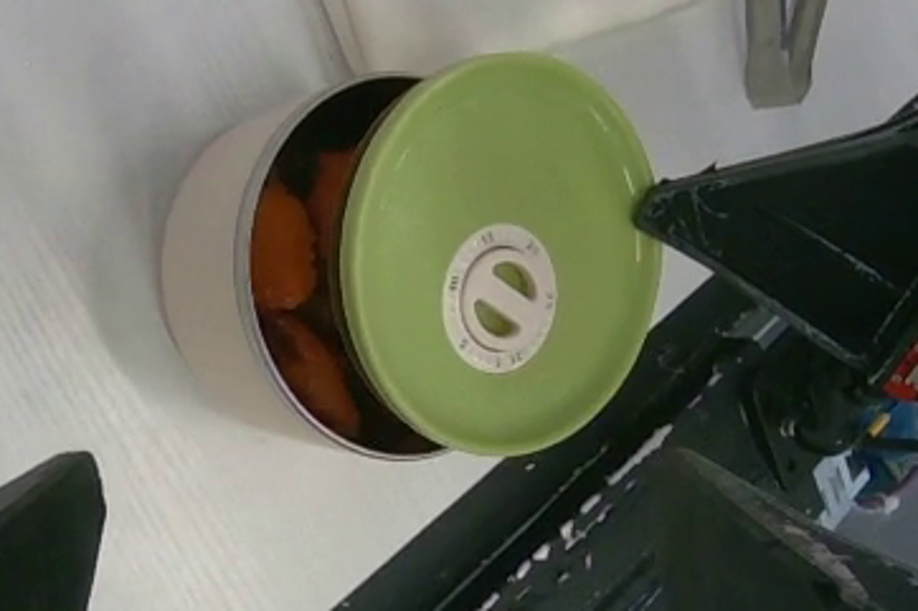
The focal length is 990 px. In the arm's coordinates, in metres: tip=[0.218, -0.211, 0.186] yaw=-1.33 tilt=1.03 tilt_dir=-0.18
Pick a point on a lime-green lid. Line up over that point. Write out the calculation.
Lime-green lid: pixel (503, 267)
Spot straight below the gripper: (38, 415)
Offset right in the image ≈ 0.105 m
Offset up in the image ≈ 0.042 m
Image right, in the arm's axes = (cos(yaw), sin(yaw)) = (cos(-1.33), sin(-1.33)) = (0.238, -0.971)
Image up, in the arm's axes = (-sin(yaw), cos(yaw)) = (0.971, 0.238)
Move = offset right × image right + offset up × image up = 0.105 × (0.238, -0.971) + 0.042 × (0.971, 0.238) = (0.066, -0.092) m
Goal = tip + move = (0.218, -0.211) + (0.066, -0.092) = (0.284, -0.303) m
Distance to move = √(0.066² + (-0.092)²) = 0.113 m
Lined up already (within 0.02 m)? 0.113 ≥ 0.02, so no
